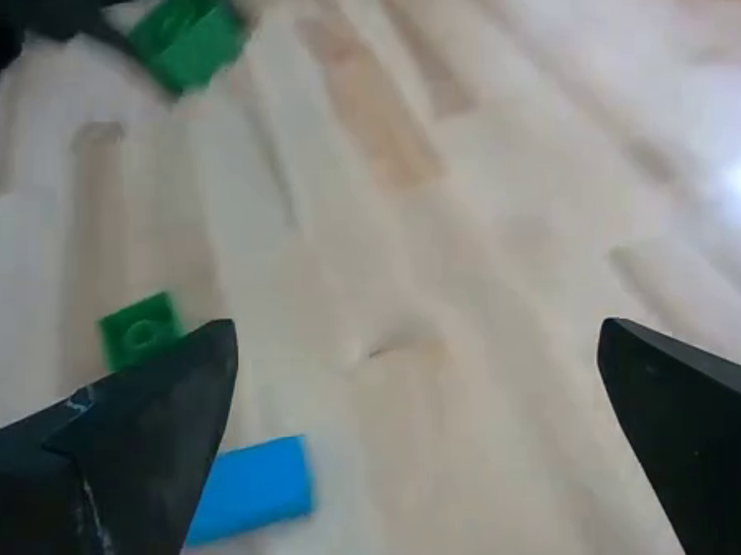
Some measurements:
Sideways and up-down adjustment to point the claw at the blue bar block? (in cm) Just the number. Use signs: + is left and up. Answer: (5.2, -8.3)
